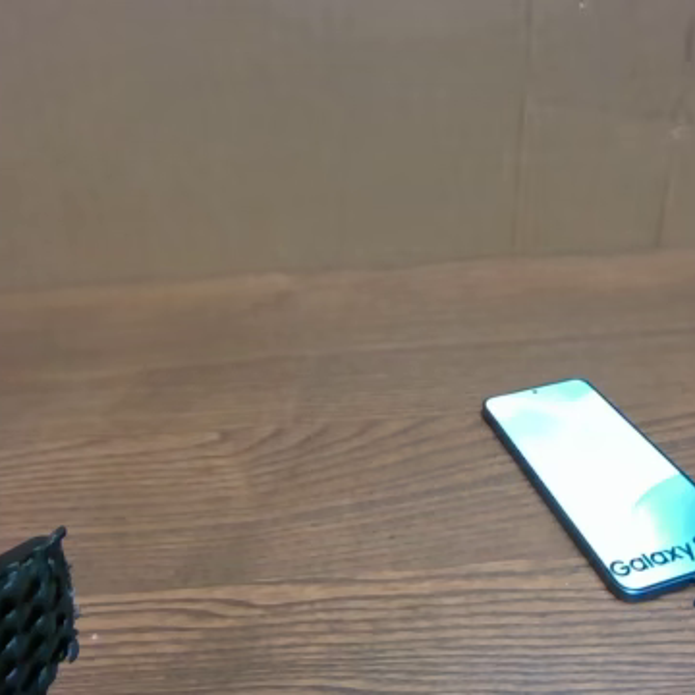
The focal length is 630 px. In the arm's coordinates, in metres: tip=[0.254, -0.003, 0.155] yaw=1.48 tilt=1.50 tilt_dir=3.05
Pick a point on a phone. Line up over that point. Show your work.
Phone: pixel (645, 522)
Going straight down, the gripper lands: below the image
Offset right in the image ≈ 0.130 m
Offset up in the image ≈ 0.159 m
Image right, in the arm's axes = (cos(yaw), sin(yaw)) = (cos(1.48), sin(1.48)) = (0.091, 0.996)
Image up, in the arm's axes = (-sin(yaw), cos(yaw)) = (-0.996, 0.091)
Move = offset right × image right + offset up × image up = 0.130 × (0.091, 0.996) + 0.159 × (-0.996, 0.091) = (-0.147, 0.144) m
Goal = tip + move = (0.254, -0.003) + (-0.147, 0.144) = (0.107, 0.141) m
Length of the move = √((-0.147)² + 0.144²) = 0.206 m
Lined up to begin with (within 0.02 m)? 0.206 ≥ 0.02, so no
